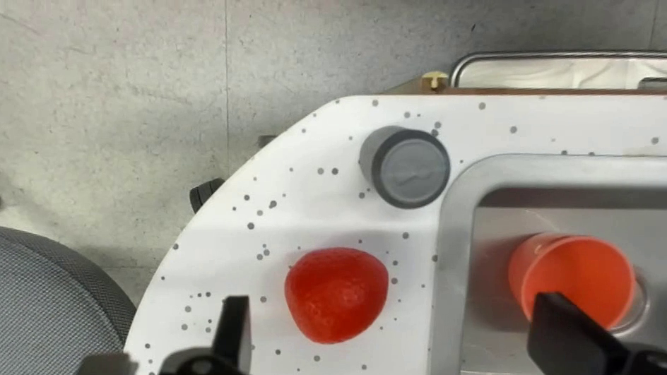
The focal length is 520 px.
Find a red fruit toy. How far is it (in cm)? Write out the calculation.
Position in the image: (338, 295)
Opposite edges: (286, 303), (388, 286)
Size in the image = sqrt((388 - 286)**2 + (303 - 286)**2) = 103 px
Physical size ~ 4.4 cm
Distance from the camera = focal length * physical size / size in the image = 520 * 4.4 / 103 = 22.2 cm
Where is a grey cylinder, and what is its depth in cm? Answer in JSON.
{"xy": [415, 169], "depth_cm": 17.8}
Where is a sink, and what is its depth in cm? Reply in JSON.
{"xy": [446, 338], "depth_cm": 24.5}
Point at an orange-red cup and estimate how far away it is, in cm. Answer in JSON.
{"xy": [581, 282], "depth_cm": 29.0}
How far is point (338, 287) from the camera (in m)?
0.211
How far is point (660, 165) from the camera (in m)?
0.228
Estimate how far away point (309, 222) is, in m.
0.238
